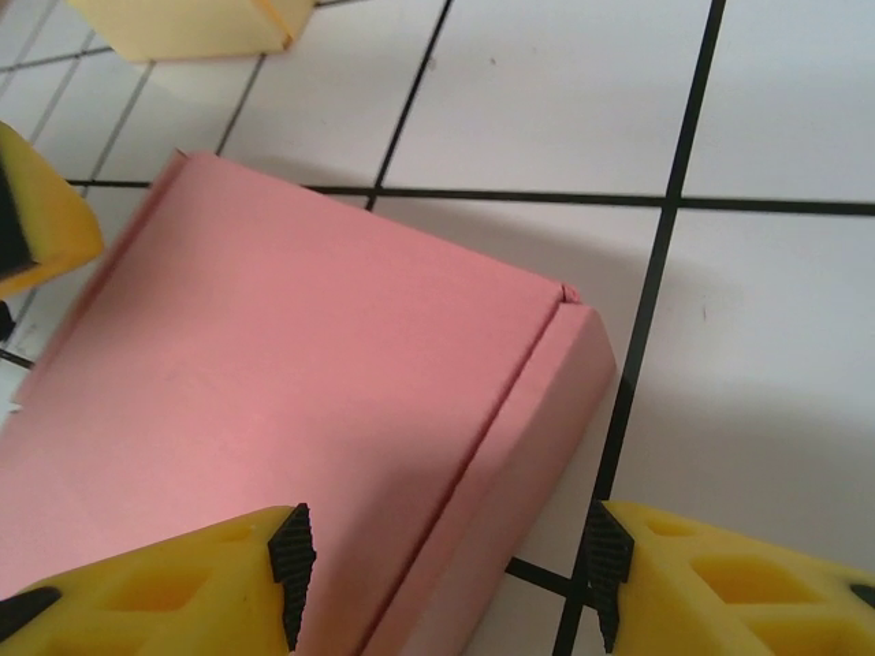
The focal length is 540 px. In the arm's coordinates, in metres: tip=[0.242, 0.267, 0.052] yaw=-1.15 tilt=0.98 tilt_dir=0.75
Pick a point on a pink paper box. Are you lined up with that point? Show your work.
Pink paper box: at (275, 345)
Where the gripper would land if it went straight down: (466, 536)
Error right in the picture ≈ -0.048 m
Error up in the picture ≈ 0.048 m
Picture right, in the arm's axes = (cos(yaw), sin(yaw)) = (cos(-1.15), sin(-1.15)) = (0.408, -0.913)
Picture up, in the arm's axes = (-sin(yaw), cos(yaw)) = (0.913, 0.408)
Move = error right × picture right + error up × picture up = -0.048 × (0.408, -0.913) + 0.048 × (0.913, 0.408) = (0.024, 0.063) m
Target = tip + move = (0.242, 0.267) + (0.024, 0.063) = (0.266, 0.330) m
Distance to move = √(0.024² + 0.063²) = 0.067 m
Lined up (within 0.02 m)? 0.067 ≥ 0.02, so no
